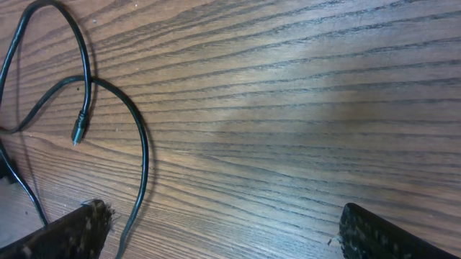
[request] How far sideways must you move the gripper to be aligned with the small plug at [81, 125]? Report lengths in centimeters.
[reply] left 14.0 centimeters
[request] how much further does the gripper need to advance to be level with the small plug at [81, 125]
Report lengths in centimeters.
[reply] 12.8 centimeters
